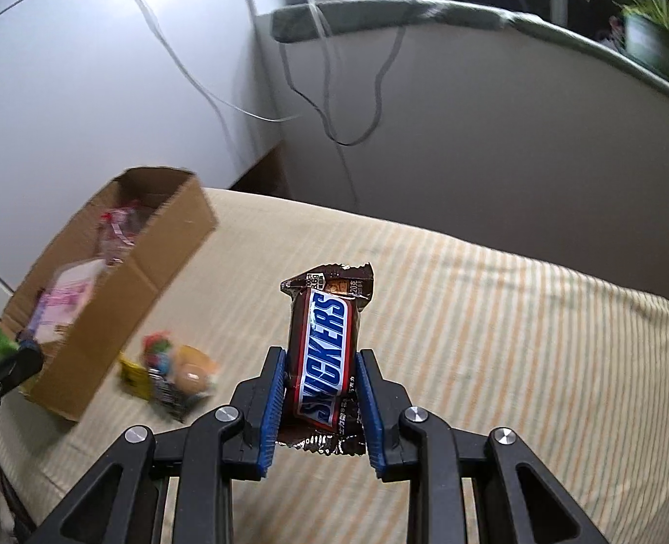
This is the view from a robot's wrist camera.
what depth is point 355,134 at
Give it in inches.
22.4 in.

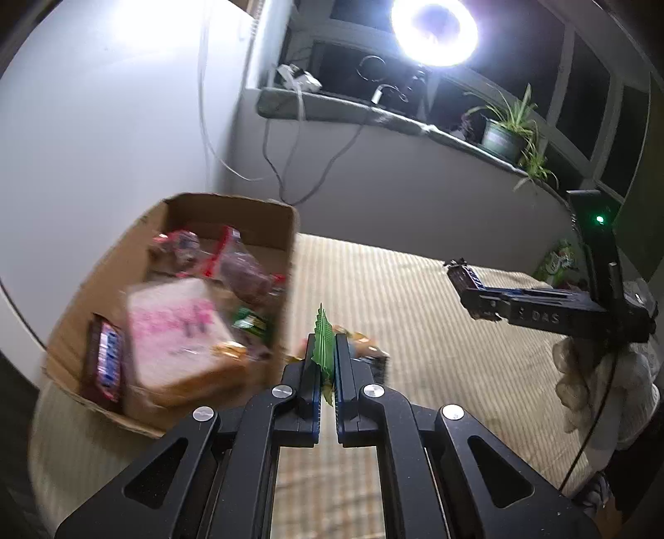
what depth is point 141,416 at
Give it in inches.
5.1 in.

